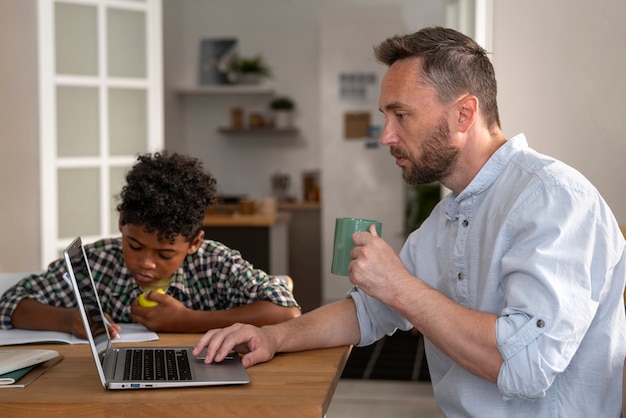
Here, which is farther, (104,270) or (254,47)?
(254,47)

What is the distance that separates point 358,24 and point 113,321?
5.07m

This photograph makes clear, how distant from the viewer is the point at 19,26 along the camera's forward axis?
3789 millimetres

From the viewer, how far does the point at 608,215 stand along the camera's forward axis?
4.99 ft

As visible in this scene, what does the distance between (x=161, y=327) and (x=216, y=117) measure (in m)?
5.99

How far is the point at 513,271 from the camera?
1456 mm

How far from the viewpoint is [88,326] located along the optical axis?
56.8 inches

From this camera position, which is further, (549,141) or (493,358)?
(549,141)

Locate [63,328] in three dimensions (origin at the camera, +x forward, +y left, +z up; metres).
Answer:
(1.96, 0.59, -0.28)

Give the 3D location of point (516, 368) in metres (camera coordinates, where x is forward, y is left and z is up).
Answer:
(1.40, -0.34, -0.27)

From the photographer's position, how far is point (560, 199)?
148 cm

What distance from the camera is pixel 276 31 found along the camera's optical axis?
25.1ft

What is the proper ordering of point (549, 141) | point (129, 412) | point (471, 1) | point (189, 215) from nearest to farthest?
point (129, 412) < point (189, 215) < point (549, 141) < point (471, 1)

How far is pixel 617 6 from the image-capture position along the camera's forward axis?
284cm

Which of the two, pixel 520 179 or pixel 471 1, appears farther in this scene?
pixel 471 1

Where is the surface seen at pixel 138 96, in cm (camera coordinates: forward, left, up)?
(424, 89, 57)

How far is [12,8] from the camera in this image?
147 inches

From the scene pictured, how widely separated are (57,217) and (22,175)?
0.99ft

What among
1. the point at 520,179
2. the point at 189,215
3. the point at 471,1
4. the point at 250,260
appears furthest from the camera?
the point at 250,260

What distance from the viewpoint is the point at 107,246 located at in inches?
90.3

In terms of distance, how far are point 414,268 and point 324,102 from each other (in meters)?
5.08

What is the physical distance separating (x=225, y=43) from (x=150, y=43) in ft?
11.6

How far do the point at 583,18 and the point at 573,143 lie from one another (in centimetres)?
44
